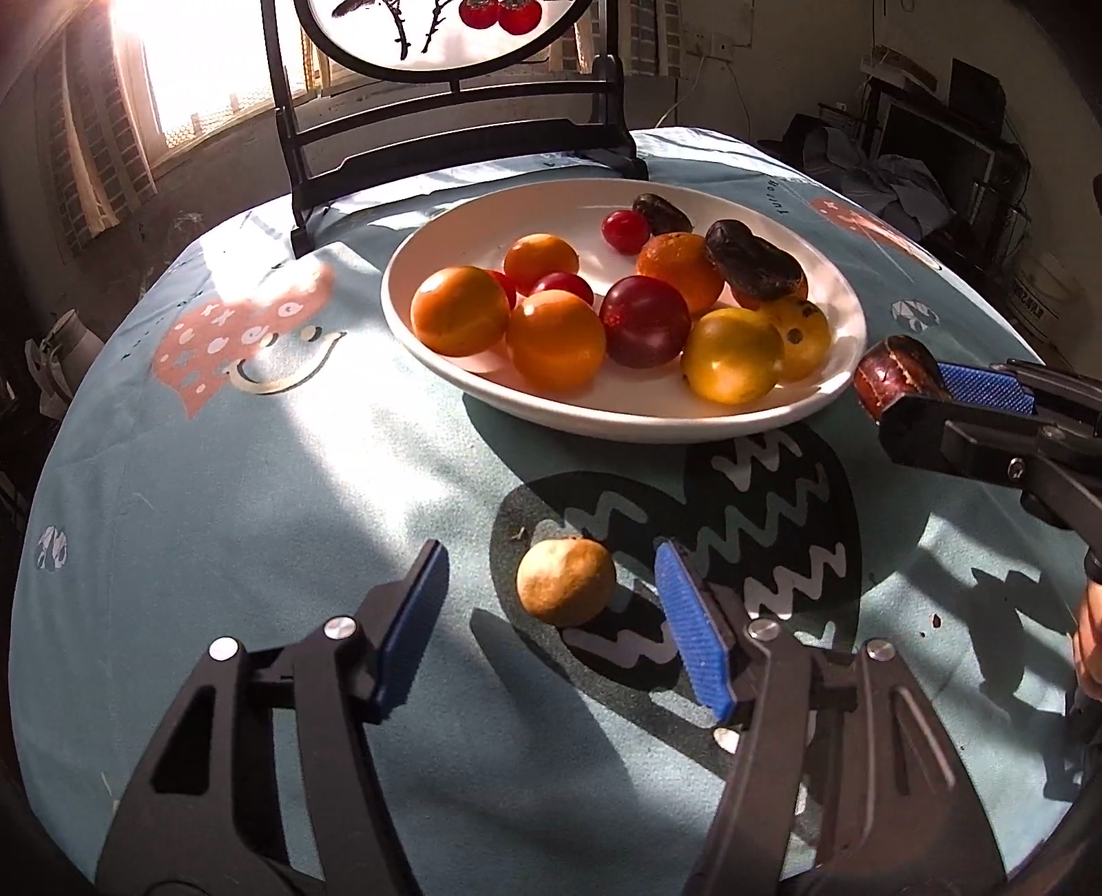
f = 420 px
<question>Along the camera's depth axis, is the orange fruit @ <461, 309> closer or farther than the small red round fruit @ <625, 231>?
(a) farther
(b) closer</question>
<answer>b</answer>
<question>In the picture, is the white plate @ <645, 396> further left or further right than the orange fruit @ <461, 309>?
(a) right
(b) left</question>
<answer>a</answer>
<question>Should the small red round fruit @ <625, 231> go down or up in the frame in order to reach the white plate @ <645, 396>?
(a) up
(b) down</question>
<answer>b</answer>
